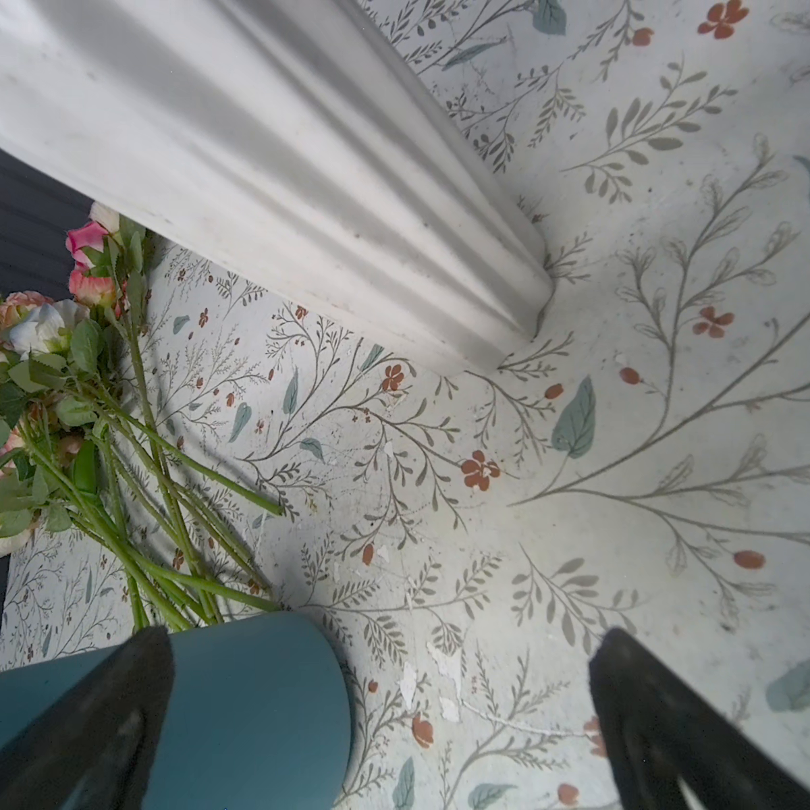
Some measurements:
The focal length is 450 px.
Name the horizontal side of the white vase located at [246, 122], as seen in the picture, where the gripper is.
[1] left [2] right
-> [2] right
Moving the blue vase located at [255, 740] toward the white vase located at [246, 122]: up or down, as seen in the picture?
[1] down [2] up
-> [2] up
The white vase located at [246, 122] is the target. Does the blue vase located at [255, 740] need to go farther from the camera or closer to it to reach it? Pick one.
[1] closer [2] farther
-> [1] closer
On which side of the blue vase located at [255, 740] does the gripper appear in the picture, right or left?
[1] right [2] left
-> [1] right
